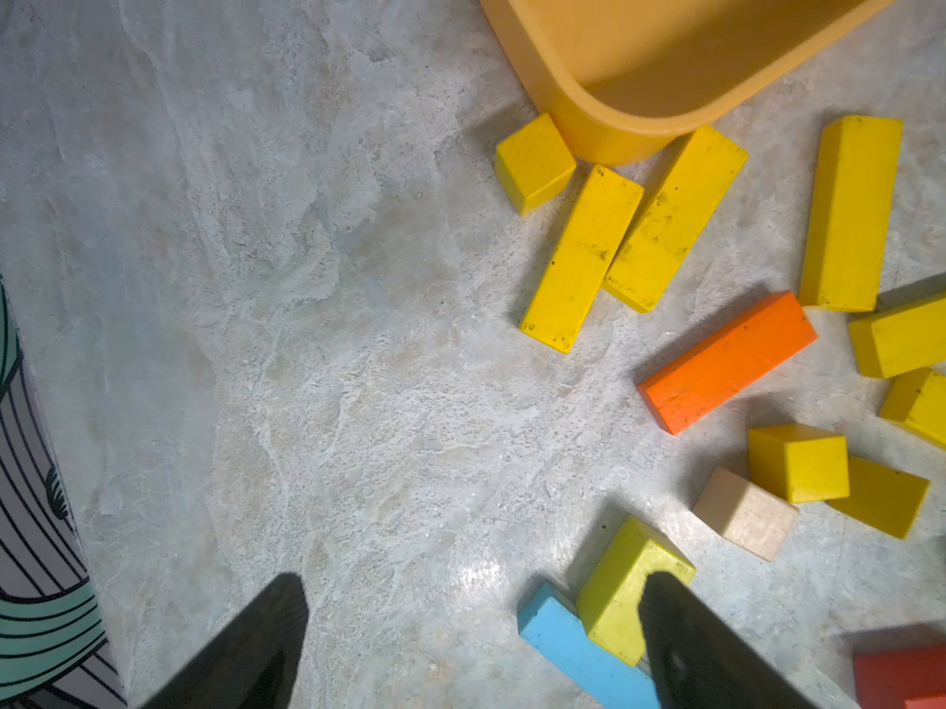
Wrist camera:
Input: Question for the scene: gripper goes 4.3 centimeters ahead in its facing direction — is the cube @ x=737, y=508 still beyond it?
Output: Yep.
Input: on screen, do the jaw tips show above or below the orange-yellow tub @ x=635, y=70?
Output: Below.
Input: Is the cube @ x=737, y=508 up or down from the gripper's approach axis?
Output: Down.
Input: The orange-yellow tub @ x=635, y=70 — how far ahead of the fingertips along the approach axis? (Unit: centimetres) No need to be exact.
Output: 20 centimeters.
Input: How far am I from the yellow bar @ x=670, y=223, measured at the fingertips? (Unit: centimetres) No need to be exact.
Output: 19 centimeters.
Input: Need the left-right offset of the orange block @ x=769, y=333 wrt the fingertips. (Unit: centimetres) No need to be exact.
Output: Right 15 centimeters.
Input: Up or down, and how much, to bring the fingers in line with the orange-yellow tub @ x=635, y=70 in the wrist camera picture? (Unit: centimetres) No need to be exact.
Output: Up 12 centimeters.
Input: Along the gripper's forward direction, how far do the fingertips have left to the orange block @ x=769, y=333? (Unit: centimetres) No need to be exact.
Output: 13 centimeters.
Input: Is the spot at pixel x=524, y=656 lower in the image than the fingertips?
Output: Yep.
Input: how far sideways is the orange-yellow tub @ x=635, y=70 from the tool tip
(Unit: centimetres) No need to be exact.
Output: Right 9 centimeters.
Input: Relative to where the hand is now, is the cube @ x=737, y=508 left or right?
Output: Right.
